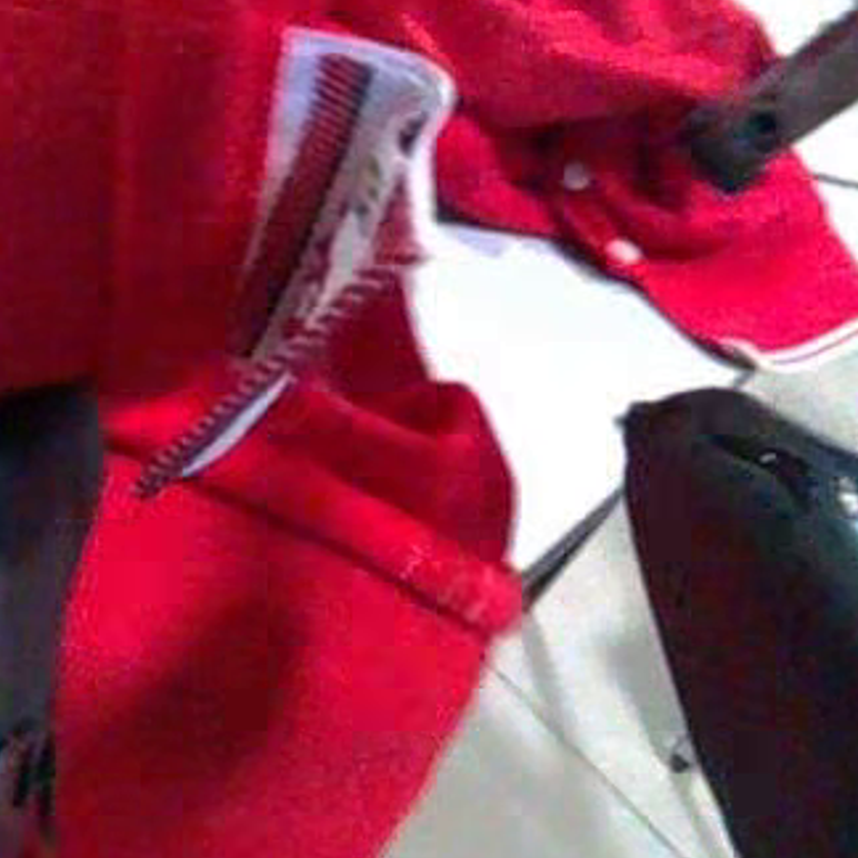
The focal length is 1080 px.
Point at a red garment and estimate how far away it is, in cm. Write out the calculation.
Location: (581, 38)
Edges: (599, 264), (733, 5)
Size in pixels = √((733 - 599)² + (264 - 5)²) = 292 px
Actual size ≈ 10.3 cm
Distance = focal length · actual size / size in pixels = 1080 · 10.3 / 292 = 38.1 cm
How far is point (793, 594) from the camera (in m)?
0.070
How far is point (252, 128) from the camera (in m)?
0.081
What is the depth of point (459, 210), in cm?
36.8
